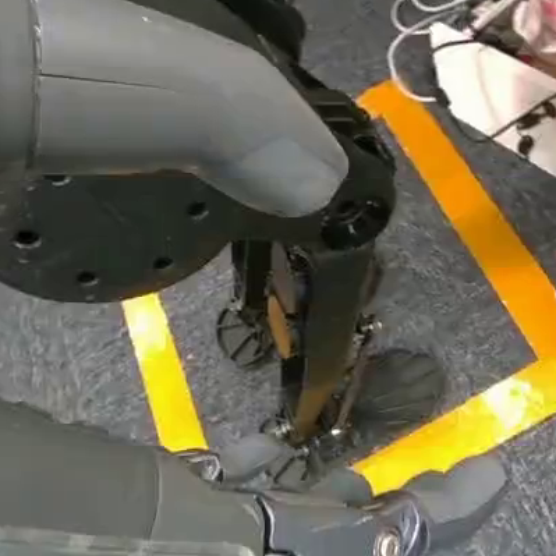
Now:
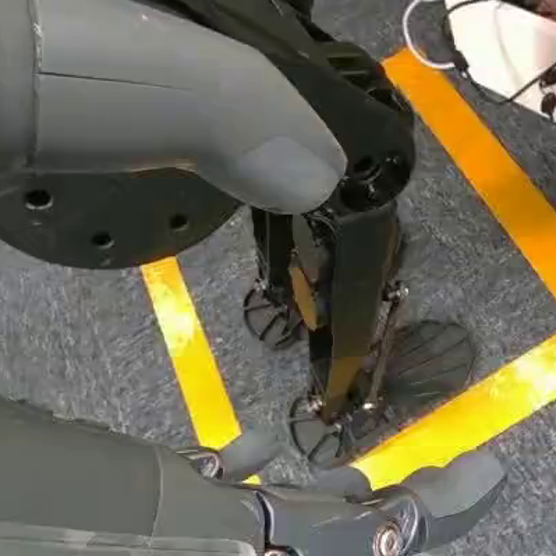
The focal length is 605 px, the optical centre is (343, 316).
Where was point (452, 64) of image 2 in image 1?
[434, 99]
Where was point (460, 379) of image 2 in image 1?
[428, 409]
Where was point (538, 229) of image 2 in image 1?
[509, 265]
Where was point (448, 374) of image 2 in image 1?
[416, 404]
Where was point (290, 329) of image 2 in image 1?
[262, 350]
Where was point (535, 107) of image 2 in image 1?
[513, 147]
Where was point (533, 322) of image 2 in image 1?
[500, 357]
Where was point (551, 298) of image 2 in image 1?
[518, 334]
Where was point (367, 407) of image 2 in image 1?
[335, 433]
